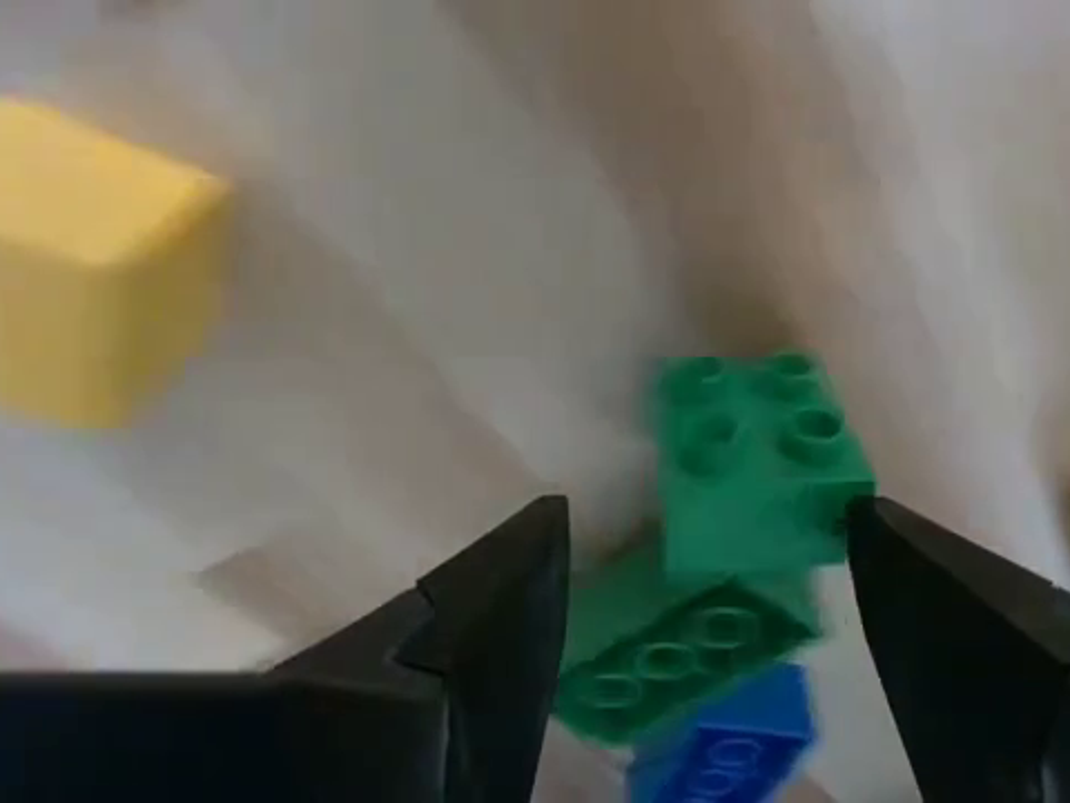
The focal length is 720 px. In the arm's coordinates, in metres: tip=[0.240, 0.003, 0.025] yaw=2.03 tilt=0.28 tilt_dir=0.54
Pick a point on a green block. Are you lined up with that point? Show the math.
Green block: pixel (765, 462)
Where the gripper would land: (709, 519)
Error right in the image ≈ 0.008 m
Error up in the image ≈ 0.006 m
Image right, in the arm's axes = (cos(yaw), sin(yaw)) = (cos(2.03), sin(2.03)) = (-0.443, 0.896)
Image up, in the arm's axes = (-sin(yaw), cos(yaw)) = (-0.896, -0.443)
Move = error right × image right + error up × image up = 0.008 × (-0.443, 0.896) + 0.006 × (-0.896, -0.443) = (-0.009, 0.005) m
Target = tip + move = (0.240, 0.003) + (-0.009, 0.005) = (0.231, 0.008) m
Length of the move = √((-0.009)² + 0.005²) = 0.010 m
Lined up (within 0.02 m)? 0.010 < 0.02, so yes
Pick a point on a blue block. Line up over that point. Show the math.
Blue block: pixel (730, 734)
Where the gripper would land: (709, 519)
Error right in the image ≈ 0.010 m
Error up in the image ≈ -0.081 m
Image right, in the arm's axes = (cos(yaw), sin(yaw)) = (cos(2.03), sin(2.03)) = (-0.443, 0.896)
Image up, in the arm's axes = (-sin(yaw), cos(yaw)) = (-0.896, -0.443)
Move = error right × image right + error up × image up = 0.010 × (-0.443, 0.896) + (-0.081) × (-0.896, -0.443) = (0.068, 0.045) m
Target = tip + move = (0.240, 0.003) + (0.068, 0.045) = (0.308, 0.048) m
Length of the move = √(0.068² + 0.045²) = 0.082 m
Lined up before moving (within 0.02 m)? 0.082 ≥ 0.02, so no
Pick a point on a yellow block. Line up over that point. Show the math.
Yellow block: pixel (63, 257)
Where the gripper would land: (709, 519)
Error right in the image ≈ -0.083 m
Error up in the image ≈ 0.042 m
Image right, in the arm's axes = (cos(yaw), sin(yaw)) = (cos(2.03), sin(2.03)) = (-0.443, 0.896)
Image up, in the arm's axes = (-sin(yaw), cos(yaw)) = (-0.896, -0.443)
Move = error right × image right + error up × image up = -0.083 × (-0.443, 0.896) + 0.042 × (-0.896, -0.443) = (-0.001, -0.093) m
Target = tip + move = (0.240, 0.003) + (-0.001, -0.093) = (0.239, -0.090) m
Length of the move = √((-0.001)² + (-0.093)²) = 0.093 m
Lined up before moving (within 0.02 m)? 0.093 ≥ 0.02, so no
